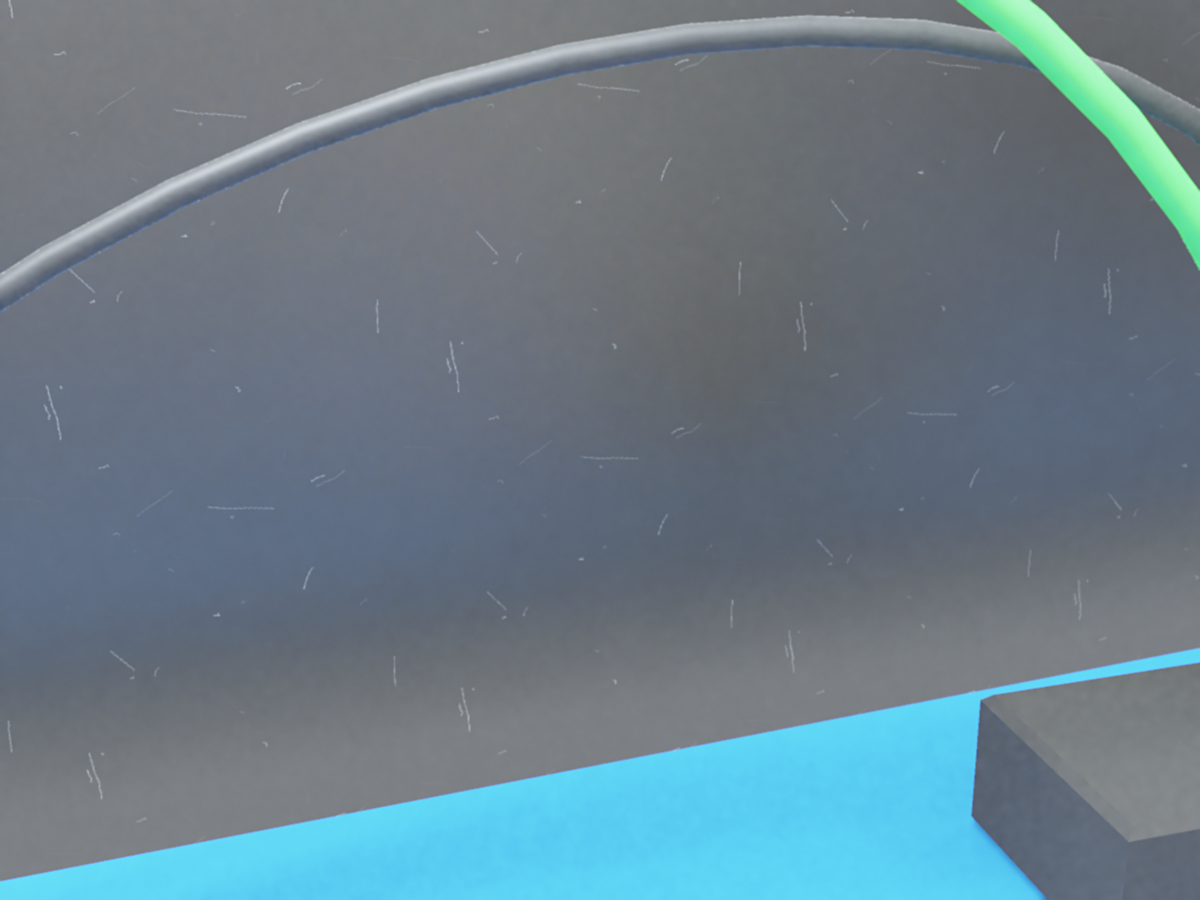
- Estimate the extra distance from the camera to the spot at [329, 778] compared with the spot at [1193, 894]. Use a full sentence.
- Subtracting the depth of the spot at [1193, 894] from that of the spot at [329, 778] gives 11.7 cm.
- The spot at [755, 478] vs the spot at [1185, 119]: is the first one farther from the camera? (yes/no)
- Yes
- closer to camera: the spot at [155, 779] or the spot at [1170, 196]? Use a full sentence.
- Of the spot at [155, 779] and the spot at [1170, 196], the one in front from the camera's view is the spot at [1170, 196].
